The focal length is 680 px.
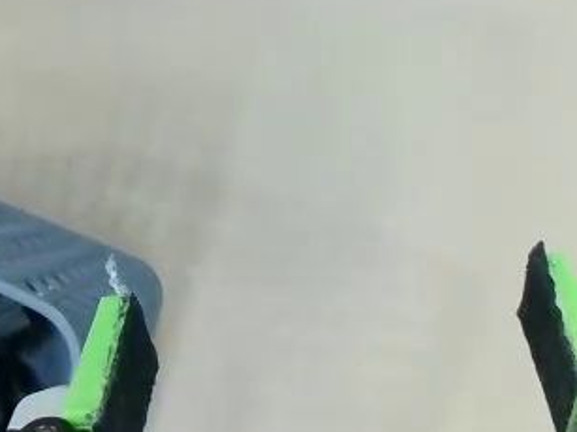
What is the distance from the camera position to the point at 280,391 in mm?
351

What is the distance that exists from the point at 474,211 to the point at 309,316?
0.098m

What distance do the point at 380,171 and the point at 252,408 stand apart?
0.141 m

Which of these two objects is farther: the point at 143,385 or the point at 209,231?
the point at 209,231

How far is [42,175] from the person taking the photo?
0.353 meters

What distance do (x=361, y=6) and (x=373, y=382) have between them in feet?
0.621

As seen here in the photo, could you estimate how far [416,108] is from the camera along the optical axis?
32.6 centimetres

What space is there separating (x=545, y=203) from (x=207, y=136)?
17.3 centimetres

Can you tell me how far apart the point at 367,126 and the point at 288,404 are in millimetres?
149

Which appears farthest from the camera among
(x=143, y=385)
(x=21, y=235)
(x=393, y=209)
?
(x=393, y=209)

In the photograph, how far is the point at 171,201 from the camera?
1.135 ft

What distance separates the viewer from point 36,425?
0.098 meters

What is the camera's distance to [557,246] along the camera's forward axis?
0.326 m

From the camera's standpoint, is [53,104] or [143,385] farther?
[53,104]

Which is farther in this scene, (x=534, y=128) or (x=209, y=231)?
(x=209, y=231)

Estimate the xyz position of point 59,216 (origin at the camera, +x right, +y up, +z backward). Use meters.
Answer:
(-0.123, -0.002, -0.355)

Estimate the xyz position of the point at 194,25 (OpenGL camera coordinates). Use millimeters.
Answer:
(-47, 96, -334)

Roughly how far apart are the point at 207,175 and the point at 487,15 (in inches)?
6.35

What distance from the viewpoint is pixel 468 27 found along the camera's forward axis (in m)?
0.319

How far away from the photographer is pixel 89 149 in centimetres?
34.8

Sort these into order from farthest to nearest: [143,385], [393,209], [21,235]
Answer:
[393,209]
[21,235]
[143,385]

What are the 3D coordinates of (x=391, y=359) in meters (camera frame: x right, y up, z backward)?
(0.053, -0.074, -0.342)

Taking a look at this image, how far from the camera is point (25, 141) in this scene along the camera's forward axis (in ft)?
1.155
